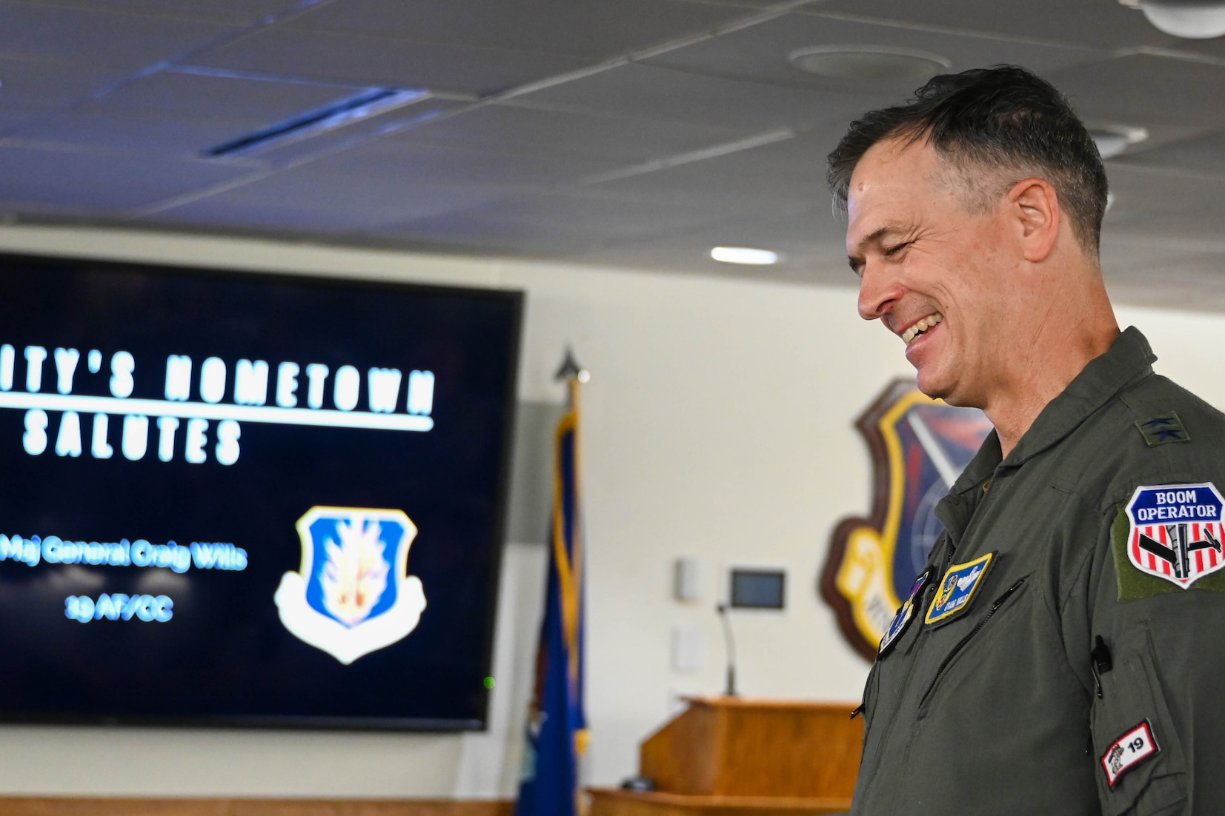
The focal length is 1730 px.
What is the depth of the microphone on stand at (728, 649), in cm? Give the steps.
Edges: (724, 603), (732, 696)
True size ≈ 33.2 cm
Size in pixels = √((732 − 724)² + (696 − 603)²) = 93 px
Distance = focal length × true size ÷ size in pixels = 1730 × 33.2 ÷ 93 = 617.6 cm
